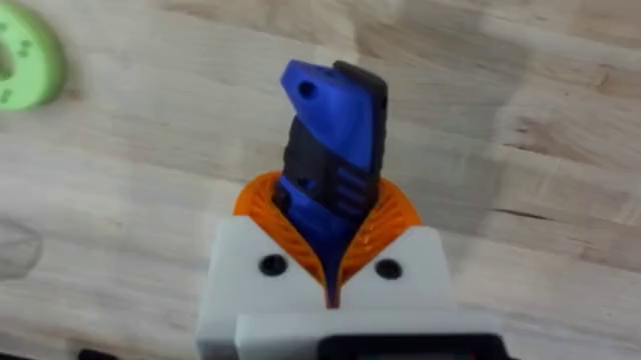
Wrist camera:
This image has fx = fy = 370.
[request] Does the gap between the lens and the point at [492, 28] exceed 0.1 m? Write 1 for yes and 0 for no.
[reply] 1
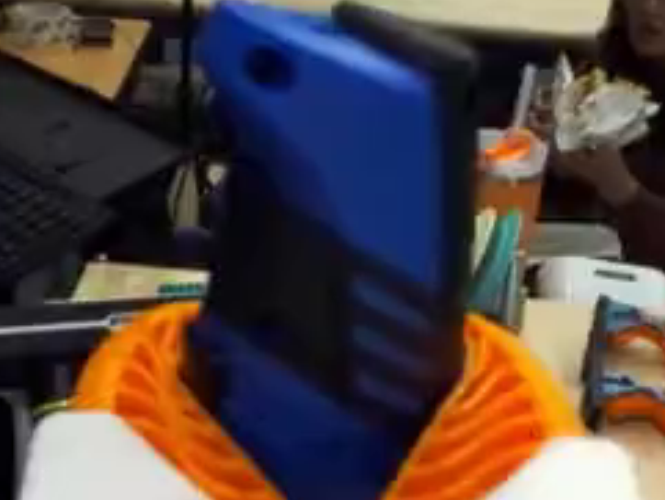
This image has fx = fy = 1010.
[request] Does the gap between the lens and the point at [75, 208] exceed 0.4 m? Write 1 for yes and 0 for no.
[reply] 1
